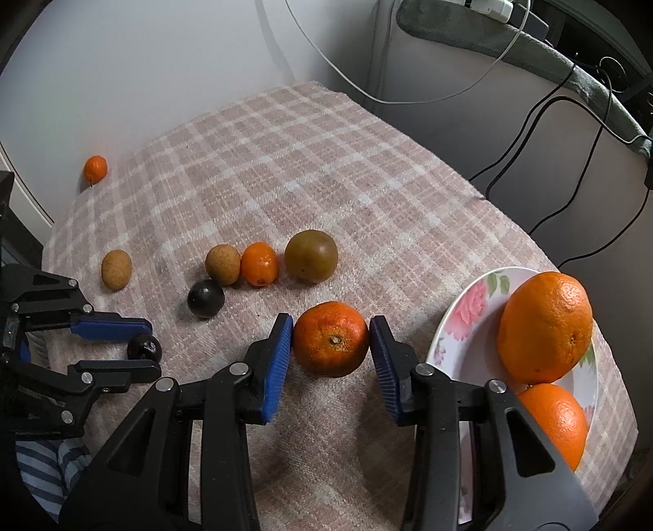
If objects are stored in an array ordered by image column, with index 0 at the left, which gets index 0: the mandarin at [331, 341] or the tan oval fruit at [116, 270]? the tan oval fruit
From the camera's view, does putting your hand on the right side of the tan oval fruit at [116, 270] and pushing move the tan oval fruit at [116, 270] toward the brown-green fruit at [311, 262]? no
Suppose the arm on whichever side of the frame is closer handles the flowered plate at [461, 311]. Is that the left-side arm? no
